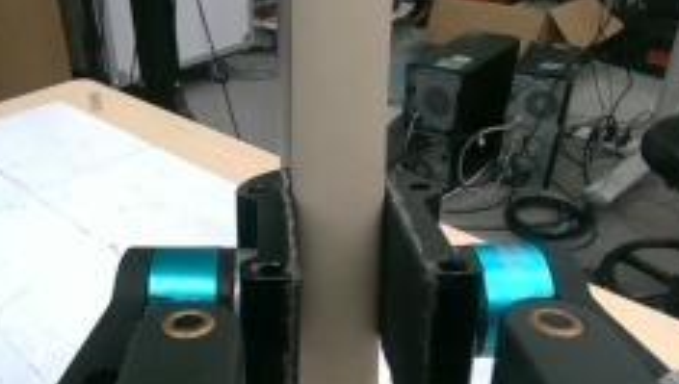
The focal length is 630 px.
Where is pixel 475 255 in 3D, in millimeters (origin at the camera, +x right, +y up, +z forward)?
(16, -8, 79)

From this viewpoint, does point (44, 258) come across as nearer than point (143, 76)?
Yes

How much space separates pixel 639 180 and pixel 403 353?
195.8cm

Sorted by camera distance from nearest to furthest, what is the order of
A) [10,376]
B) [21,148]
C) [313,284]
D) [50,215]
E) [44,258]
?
1. [313,284]
2. [10,376]
3. [44,258]
4. [50,215]
5. [21,148]

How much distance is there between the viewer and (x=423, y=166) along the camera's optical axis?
1887mm

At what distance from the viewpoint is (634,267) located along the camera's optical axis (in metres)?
1.425

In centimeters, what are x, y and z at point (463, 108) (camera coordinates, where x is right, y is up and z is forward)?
(33.3, 22.9, 177.4)

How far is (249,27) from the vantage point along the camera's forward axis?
2.875 metres

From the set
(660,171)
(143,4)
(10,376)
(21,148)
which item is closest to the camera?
(10,376)

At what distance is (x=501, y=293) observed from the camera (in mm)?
78

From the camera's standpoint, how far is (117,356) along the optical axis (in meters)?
0.070

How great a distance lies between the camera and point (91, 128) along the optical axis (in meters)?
0.652

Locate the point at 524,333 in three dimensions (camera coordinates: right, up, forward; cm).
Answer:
(1.9, -1.5, 6.8)

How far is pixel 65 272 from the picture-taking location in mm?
430

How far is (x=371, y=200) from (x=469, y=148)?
1790 millimetres

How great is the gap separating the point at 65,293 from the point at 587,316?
0.406m

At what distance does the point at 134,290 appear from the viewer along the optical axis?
78 millimetres

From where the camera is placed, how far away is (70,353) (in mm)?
361

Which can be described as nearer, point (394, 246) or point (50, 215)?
point (394, 246)

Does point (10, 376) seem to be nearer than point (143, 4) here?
Yes

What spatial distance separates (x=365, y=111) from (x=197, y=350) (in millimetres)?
41

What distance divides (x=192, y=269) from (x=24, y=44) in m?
2.174
